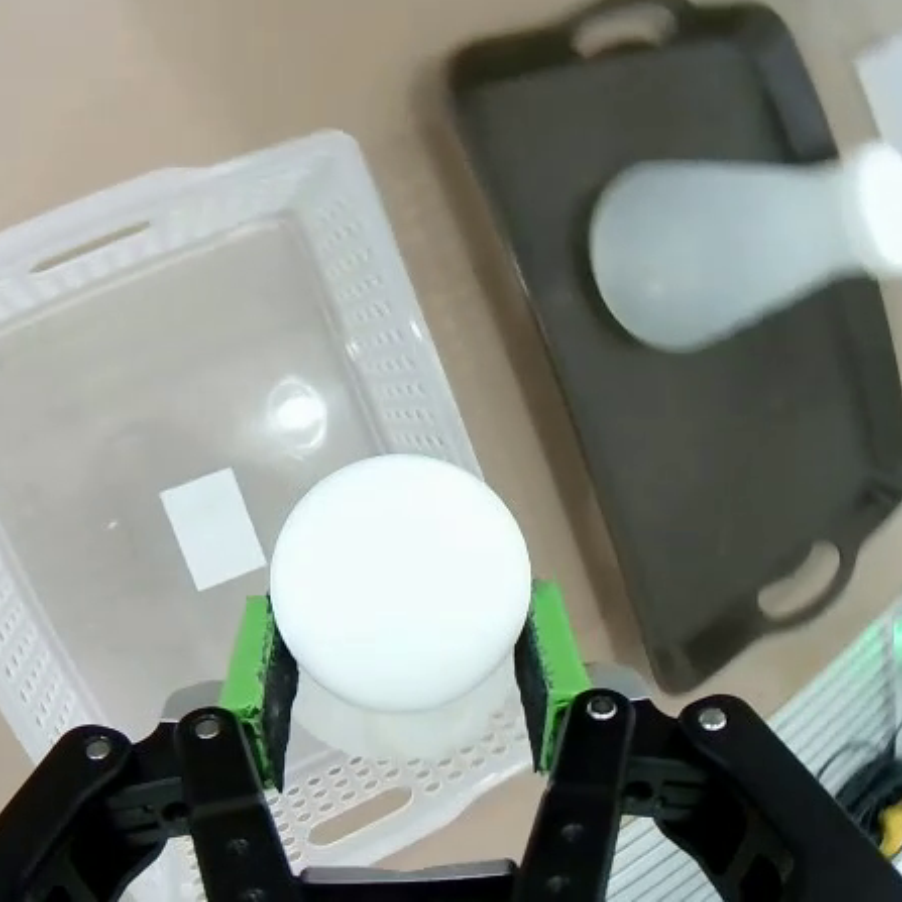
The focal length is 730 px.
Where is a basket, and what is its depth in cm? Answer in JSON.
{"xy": [99, 416], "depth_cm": 31.4}
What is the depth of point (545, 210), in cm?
37.0
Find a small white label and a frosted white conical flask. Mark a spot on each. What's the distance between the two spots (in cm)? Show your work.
Small white label: at (206, 509), depth ~ 33.0 cm
Frosted white conical flask: at (705, 247), depth ~ 30.7 cm
Gap in the image plane ~ 25.9 cm
Depth gap = 33.0 - 30.7 = 2.3 cm
Total distance = sqrt(gap in the image plane**2 + depth gap**2) = sqrt(25.9**2 + 2.3**2) = 26.0 cm
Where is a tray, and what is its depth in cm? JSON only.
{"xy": [753, 448], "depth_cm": 42.5}
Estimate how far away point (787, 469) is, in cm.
43.7
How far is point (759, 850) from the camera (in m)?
0.076
